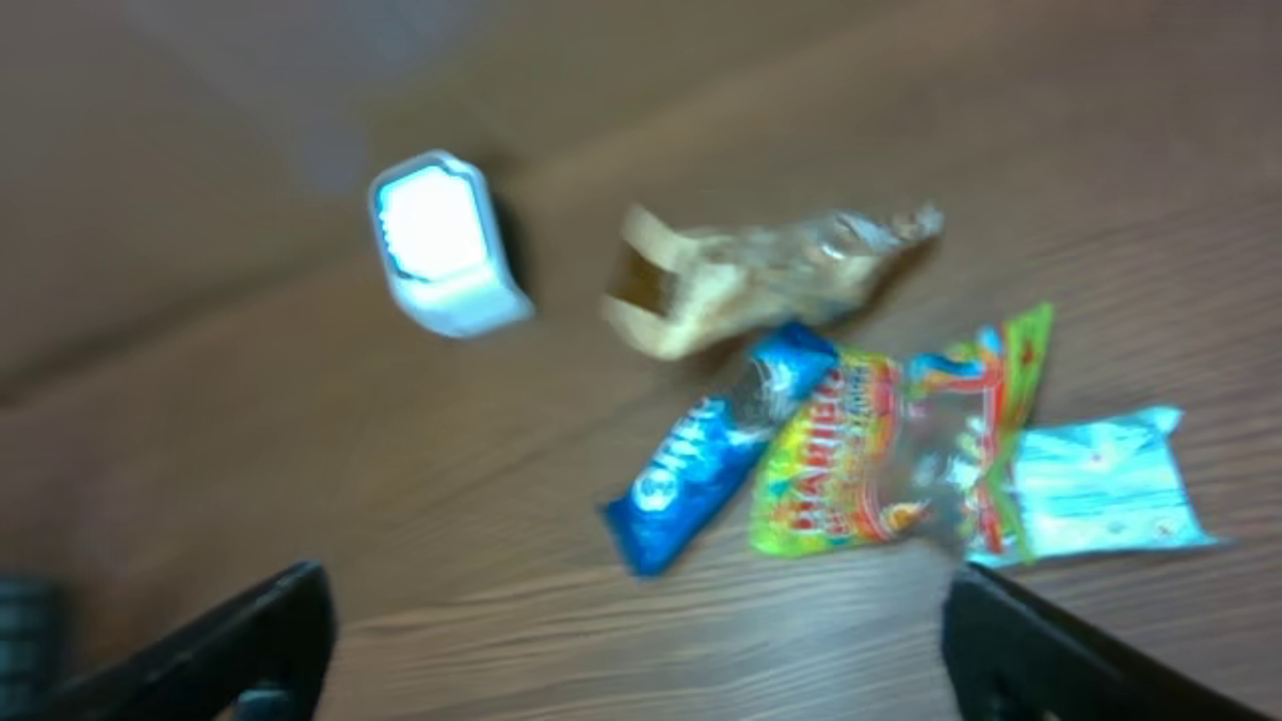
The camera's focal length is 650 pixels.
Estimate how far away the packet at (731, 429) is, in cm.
42.4
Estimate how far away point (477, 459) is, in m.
0.528
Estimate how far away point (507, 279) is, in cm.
53.3
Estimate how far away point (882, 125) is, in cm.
48.8
